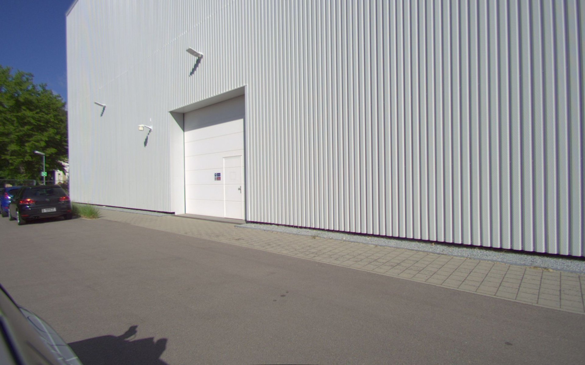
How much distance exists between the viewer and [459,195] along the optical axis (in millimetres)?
5642

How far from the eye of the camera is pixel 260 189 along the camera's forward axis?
30.2 feet

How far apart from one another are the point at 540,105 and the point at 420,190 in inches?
90.3

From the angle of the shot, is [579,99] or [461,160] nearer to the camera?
[579,99]

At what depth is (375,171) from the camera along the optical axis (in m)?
6.75

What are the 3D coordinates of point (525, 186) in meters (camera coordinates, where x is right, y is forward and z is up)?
(3.92, 5.02, -0.08)

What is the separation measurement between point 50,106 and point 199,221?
3780 centimetres

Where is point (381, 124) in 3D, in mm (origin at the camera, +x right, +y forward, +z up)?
(2031, 6626, 1212)

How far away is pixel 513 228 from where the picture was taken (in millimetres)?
5128

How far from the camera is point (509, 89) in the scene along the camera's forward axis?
17.0ft

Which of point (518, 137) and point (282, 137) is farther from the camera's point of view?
point (282, 137)

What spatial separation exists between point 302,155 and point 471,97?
13.1 feet

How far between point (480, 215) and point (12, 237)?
12.2 meters

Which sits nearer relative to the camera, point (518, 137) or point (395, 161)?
point (518, 137)

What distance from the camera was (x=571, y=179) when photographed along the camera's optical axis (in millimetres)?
4629

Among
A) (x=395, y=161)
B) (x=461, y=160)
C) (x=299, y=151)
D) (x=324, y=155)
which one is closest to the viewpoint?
(x=461, y=160)

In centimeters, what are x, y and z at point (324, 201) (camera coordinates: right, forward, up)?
(94, 768, -48)

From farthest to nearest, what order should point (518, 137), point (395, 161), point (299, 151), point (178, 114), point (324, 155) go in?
point (178, 114) > point (299, 151) > point (324, 155) > point (395, 161) > point (518, 137)

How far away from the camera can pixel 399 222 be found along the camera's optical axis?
6402mm

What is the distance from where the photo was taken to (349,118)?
7166 millimetres

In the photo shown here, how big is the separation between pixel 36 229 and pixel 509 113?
13.7m

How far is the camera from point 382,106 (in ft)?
21.8

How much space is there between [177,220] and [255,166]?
4.29 metres
